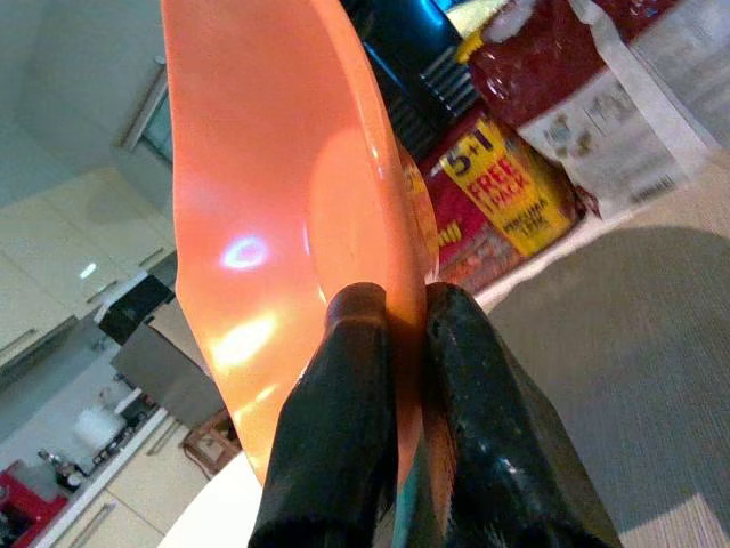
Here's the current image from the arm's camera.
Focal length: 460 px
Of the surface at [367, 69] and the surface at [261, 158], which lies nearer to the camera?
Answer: the surface at [367, 69]
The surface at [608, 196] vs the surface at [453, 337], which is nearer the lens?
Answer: the surface at [453, 337]
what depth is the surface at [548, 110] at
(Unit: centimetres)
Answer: 32.2 cm
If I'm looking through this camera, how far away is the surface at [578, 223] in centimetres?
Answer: 38.0 cm
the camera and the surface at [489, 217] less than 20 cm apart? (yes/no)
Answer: no
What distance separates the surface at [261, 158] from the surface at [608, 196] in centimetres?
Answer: 25.8 cm
